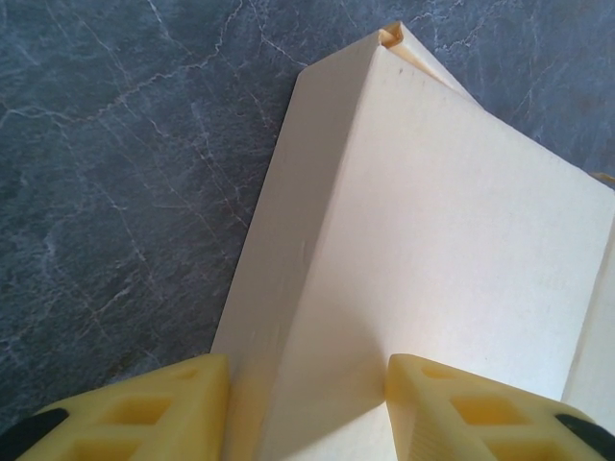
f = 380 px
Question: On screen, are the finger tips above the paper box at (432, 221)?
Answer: no

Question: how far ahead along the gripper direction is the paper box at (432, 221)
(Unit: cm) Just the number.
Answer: 1.9

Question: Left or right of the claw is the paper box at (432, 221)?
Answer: right

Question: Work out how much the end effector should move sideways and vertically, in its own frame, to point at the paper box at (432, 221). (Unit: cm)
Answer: right: 3.2 / up: 3.2

